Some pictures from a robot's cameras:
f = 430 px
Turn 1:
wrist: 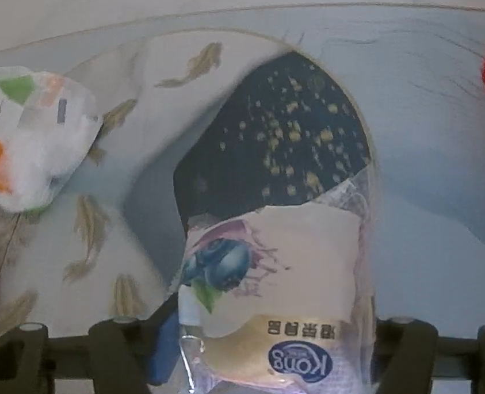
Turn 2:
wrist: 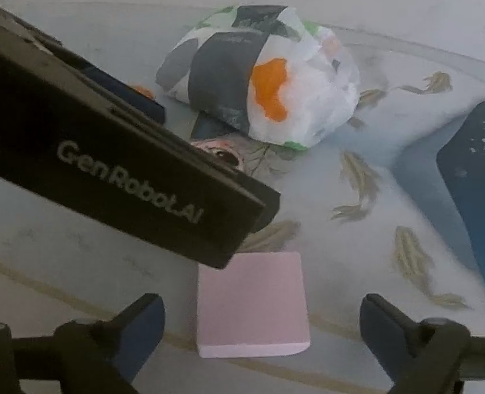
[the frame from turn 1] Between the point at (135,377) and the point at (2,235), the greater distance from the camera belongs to the point at (2,235).
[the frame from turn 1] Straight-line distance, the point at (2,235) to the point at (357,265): 0.197m.
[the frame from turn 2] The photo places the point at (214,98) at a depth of 0.229m.
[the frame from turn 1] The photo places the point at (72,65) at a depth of 0.286m.
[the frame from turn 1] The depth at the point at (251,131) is 0.223m.
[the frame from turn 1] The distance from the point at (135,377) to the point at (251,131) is 0.170m.
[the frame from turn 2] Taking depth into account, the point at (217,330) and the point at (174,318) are 0.023m apart.
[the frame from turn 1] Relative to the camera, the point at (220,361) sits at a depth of 0.105m.
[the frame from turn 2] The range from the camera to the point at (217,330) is 0.147m.
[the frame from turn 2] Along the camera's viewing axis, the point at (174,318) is 0.161m out.
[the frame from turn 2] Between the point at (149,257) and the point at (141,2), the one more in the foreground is the point at (149,257).
